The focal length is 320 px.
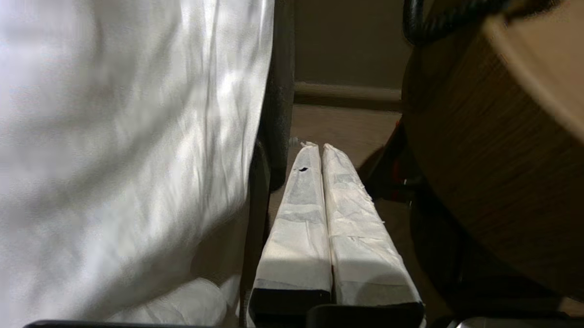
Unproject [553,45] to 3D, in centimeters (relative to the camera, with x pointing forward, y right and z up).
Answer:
(20.4, 16.9, 7.6)

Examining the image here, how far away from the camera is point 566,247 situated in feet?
0.698

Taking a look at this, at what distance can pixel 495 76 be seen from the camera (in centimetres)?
19.4

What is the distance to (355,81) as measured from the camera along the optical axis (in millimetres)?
822

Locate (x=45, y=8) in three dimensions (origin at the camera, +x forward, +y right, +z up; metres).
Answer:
(0.118, -0.092, 0.058)

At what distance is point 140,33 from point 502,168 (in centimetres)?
23.8

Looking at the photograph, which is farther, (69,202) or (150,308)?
(150,308)

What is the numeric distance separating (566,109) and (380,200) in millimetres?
587

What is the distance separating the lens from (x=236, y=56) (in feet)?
0.669

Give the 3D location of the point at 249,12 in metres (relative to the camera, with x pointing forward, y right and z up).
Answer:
(0.198, -0.026, 0.094)

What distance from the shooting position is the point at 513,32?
20.5 centimetres

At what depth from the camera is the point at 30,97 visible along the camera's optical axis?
11.5 cm

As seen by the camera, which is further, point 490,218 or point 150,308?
point 490,218

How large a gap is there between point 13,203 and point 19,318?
0.040 metres

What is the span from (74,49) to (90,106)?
0.075 ft

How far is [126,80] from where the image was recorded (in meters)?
0.151

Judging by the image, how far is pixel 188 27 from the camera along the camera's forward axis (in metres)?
0.187

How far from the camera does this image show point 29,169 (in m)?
0.115

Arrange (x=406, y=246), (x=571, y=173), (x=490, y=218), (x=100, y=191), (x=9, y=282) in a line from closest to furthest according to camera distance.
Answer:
1. (x=9, y=282)
2. (x=100, y=191)
3. (x=571, y=173)
4. (x=490, y=218)
5. (x=406, y=246)

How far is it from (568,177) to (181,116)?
225 millimetres

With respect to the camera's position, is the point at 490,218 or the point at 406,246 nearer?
the point at 490,218

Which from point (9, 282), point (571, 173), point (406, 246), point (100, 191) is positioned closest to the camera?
point (9, 282)

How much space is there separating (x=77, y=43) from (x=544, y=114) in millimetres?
234
